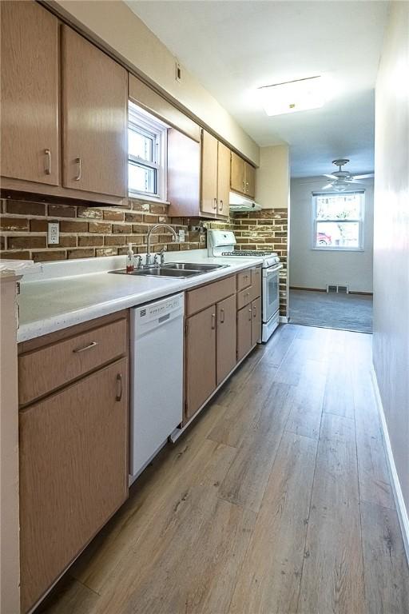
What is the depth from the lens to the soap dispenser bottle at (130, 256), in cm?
239.0
